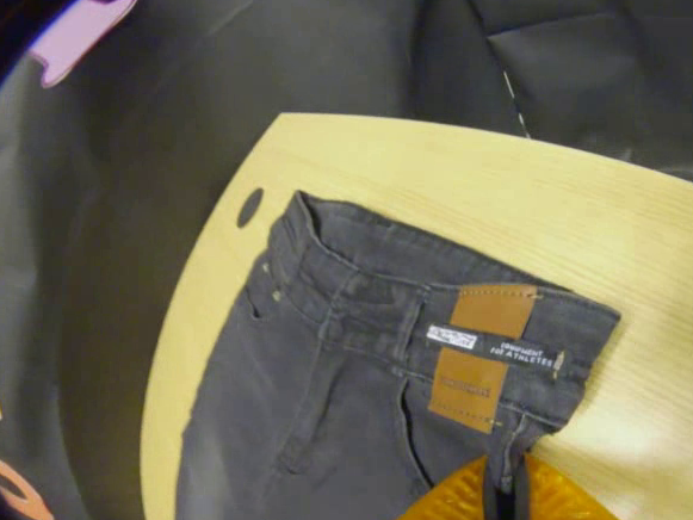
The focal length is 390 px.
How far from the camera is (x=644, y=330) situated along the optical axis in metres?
0.108

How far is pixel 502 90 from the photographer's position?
70.1 centimetres

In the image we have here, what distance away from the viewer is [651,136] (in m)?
0.592

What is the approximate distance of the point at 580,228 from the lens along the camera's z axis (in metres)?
0.144

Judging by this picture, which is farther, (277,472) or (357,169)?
(357,169)

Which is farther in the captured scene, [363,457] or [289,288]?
[289,288]

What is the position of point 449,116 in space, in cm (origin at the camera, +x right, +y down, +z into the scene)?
(17.3, -32.0, 68.2)

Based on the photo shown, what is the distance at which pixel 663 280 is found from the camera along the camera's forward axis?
108mm

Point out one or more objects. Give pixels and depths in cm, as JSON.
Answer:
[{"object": "jeans", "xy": [358, 389], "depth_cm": 19.8}, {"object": "waist", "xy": [441, 307], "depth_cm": 17.6}]

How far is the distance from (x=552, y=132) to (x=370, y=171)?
66.7 centimetres

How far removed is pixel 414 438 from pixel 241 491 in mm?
195

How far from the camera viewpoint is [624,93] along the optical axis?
546 mm

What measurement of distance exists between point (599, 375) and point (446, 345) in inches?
2.76

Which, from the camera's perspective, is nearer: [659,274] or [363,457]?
[659,274]

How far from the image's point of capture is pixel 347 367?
0.686 feet

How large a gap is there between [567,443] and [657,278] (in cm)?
8.5

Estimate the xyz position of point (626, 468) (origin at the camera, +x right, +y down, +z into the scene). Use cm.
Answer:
(9.5, 8.8, 9.1)

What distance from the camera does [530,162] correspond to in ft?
0.589
